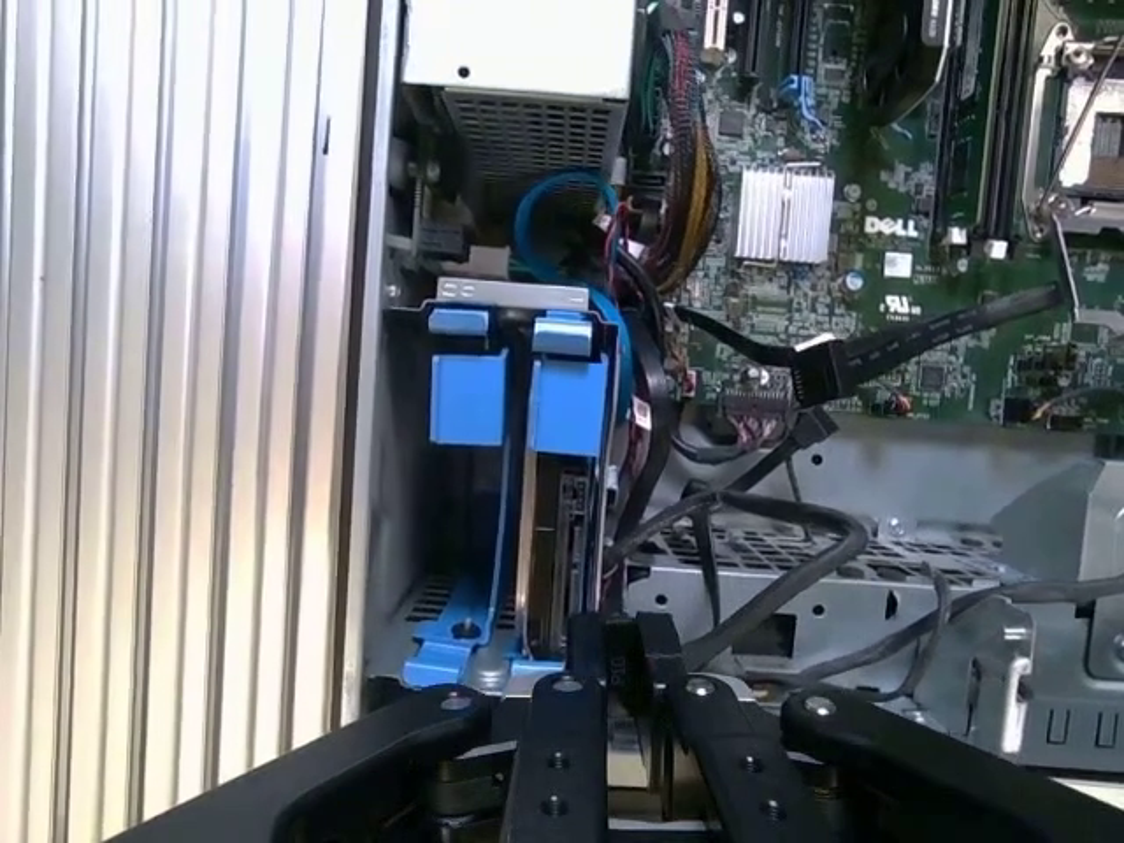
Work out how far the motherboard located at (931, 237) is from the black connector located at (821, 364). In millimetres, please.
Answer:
222
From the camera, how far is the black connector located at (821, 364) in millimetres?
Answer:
161
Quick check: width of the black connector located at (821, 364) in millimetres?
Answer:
14
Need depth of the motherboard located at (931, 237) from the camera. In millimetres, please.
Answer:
332
